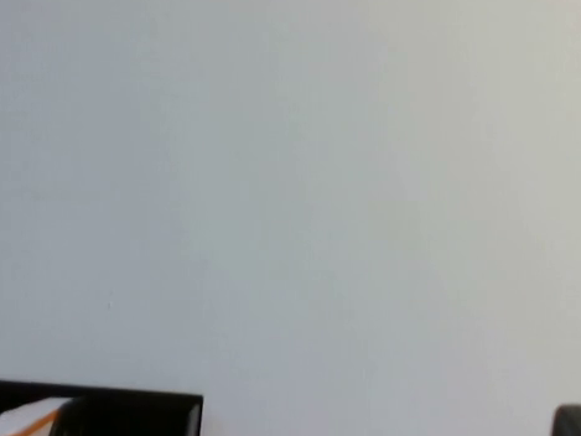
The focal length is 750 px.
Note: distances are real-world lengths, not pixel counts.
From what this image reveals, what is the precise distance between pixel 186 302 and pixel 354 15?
25.0 centimetres

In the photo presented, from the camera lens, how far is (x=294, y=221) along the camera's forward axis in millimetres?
558

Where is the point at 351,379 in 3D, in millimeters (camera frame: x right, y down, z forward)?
(44, 118, 540)

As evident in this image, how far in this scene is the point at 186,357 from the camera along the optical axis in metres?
0.536

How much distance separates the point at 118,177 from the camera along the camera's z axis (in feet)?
1.824

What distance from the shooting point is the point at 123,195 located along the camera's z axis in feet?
1.820

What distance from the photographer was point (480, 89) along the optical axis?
1.888 ft

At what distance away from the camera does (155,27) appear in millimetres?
570

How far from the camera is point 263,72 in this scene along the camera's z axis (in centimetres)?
56.9

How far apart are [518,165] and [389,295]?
0.458 ft

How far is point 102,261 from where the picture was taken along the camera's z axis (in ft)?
1.792

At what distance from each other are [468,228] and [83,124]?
0.295m

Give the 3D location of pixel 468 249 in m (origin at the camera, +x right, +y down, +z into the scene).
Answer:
(0.134, 0.024, 0.561)

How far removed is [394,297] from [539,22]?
23.9 centimetres

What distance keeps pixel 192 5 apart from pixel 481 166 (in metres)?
0.247

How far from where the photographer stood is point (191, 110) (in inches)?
22.20

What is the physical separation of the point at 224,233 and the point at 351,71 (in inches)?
6.10

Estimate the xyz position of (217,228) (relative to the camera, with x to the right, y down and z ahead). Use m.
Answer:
(-0.054, 0.008, 0.555)
